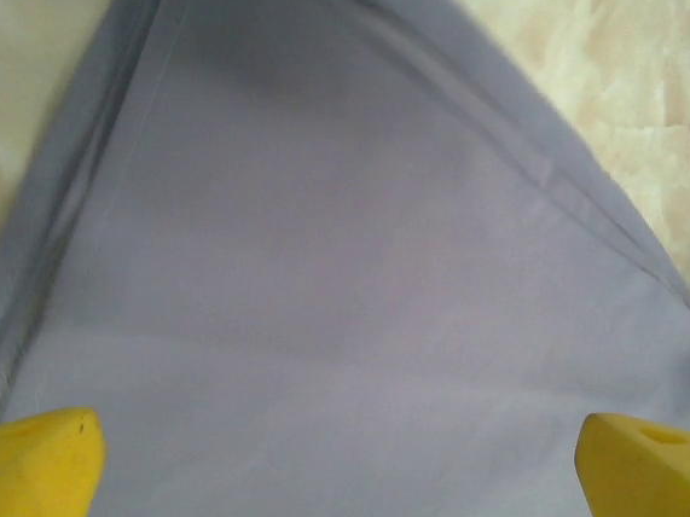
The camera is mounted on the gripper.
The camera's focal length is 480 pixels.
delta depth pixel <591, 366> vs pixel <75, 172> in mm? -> Approximately 153 millimetres.
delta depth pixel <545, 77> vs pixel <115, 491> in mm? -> Approximately 71 millimetres.
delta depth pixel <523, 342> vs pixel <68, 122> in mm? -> Approximately 119 millimetres.
